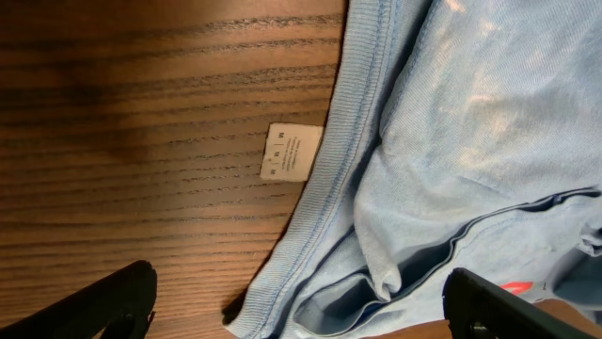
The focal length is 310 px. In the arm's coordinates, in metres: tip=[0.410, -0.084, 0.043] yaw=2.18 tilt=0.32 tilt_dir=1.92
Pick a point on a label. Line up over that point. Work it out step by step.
Label: at (293, 139)
Where the gripper would land: (264, 187)
Gap right in the image ≈ 0.013 m
Gap up in the image ≈ 0.022 m
Image right, in the arm's axes = (cos(yaw), sin(yaw)) = (cos(2.18), sin(2.18)) = (-0.572, 0.820)
Image up, in the arm's axes = (-sin(yaw), cos(yaw)) = (-0.820, -0.572)
Move = gap right · image right + gap up · image up = 0.013 · (-0.572, 0.820) + 0.022 · (-0.820, -0.572) = (-0.025, -0.002) m
Goal = tip + move = (0.410, -0.084) + (-0.025, -0.002) = (0.385, -0.086) m
Distance to move = √((-0.025)² + (-0.002)²) = 0.025 m
Lined up to begin with (within 0.02 m)? 0.025 ≥ 0.02, so no
